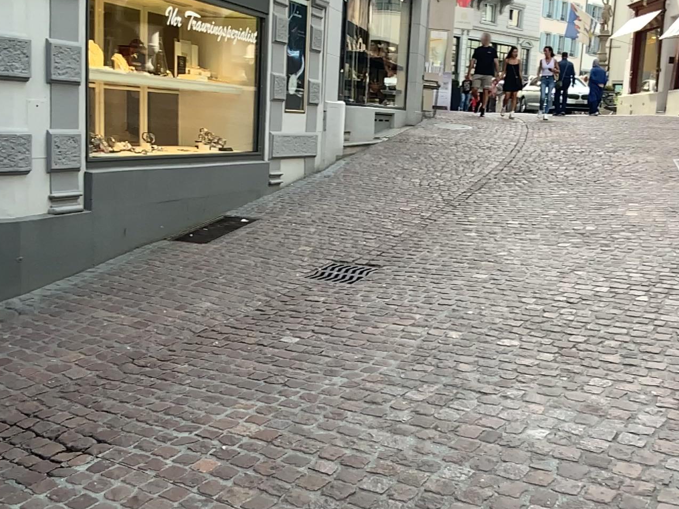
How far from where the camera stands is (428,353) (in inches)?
162

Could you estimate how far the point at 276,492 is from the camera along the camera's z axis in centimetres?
283

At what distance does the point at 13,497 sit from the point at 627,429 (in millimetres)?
2205

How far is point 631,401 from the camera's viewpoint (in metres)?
3.41

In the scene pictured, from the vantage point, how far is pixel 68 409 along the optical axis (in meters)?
3.67

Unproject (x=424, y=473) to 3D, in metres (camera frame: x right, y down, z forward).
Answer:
(0.29, 0.75, 2.89)

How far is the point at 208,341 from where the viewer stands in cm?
445

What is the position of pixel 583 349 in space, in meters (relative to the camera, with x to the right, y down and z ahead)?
(1.20, 0.47, 4.14)

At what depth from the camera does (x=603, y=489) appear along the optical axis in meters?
2.71

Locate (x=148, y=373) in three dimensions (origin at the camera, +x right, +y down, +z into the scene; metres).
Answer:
(-0.89, 0.56, 4.03)

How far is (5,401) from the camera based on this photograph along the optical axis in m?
3.79

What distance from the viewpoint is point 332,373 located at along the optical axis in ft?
12.7

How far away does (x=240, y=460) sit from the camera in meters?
3.08
